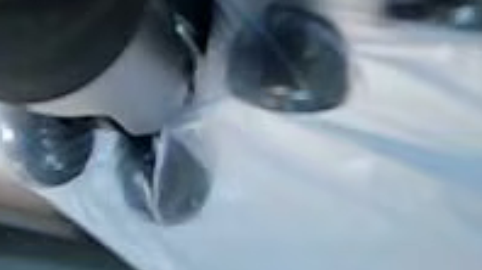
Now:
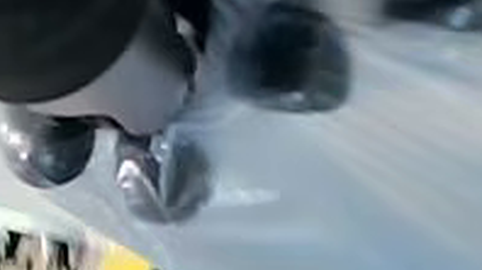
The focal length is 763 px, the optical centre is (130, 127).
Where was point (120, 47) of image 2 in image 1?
on the gripper
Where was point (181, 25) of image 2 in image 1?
on the gripper
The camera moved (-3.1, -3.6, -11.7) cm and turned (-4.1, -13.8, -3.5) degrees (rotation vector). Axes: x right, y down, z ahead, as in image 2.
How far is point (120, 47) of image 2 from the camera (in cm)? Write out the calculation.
Match in image 1: it moves with the camera, so can't triangulate
Depth by eye ≈ 8.2 cm
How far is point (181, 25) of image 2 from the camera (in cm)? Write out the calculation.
Match in image 1: it moves with the camera, so can't triangulate
Depth by eye ≈ 14.1 cm
